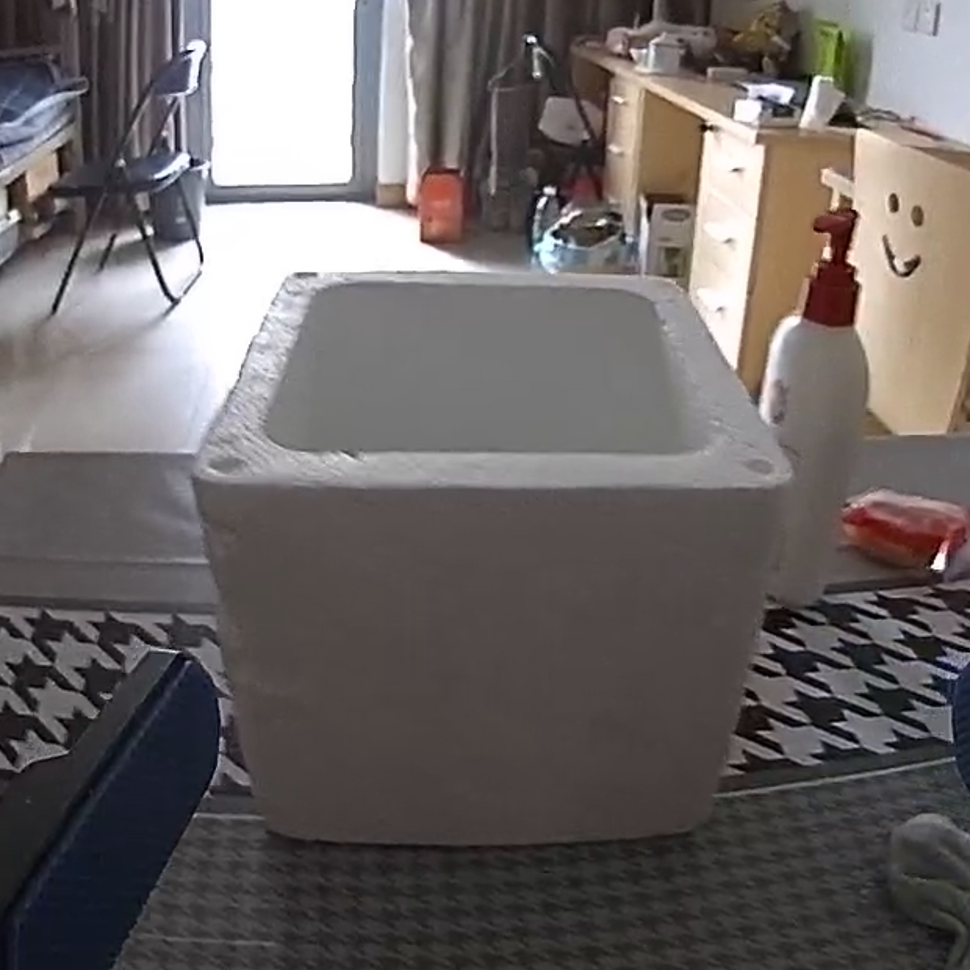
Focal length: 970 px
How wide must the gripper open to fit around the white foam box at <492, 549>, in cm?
16.7 centimetres
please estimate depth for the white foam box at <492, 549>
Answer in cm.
26.7 centimetres
